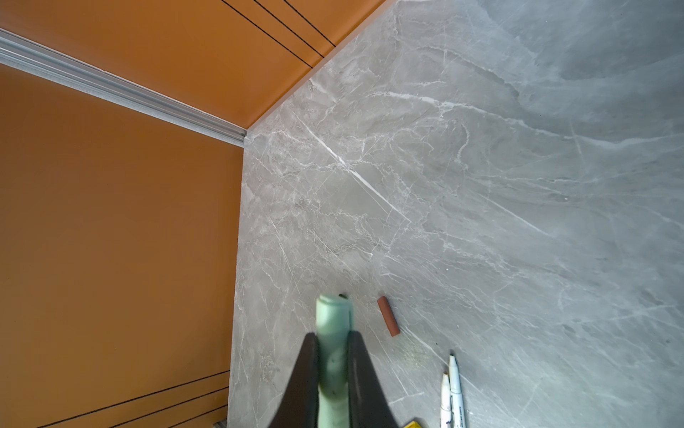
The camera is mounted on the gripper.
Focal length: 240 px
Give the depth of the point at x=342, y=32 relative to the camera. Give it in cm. 46.2 centimeters
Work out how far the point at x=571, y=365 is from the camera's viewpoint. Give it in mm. 183 millimeters
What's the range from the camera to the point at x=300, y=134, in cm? 49.8 centimeters
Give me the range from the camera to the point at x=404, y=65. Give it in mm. 337 millimeters
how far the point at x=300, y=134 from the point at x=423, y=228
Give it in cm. 32.4 centimeters
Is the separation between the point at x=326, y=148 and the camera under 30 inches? yep
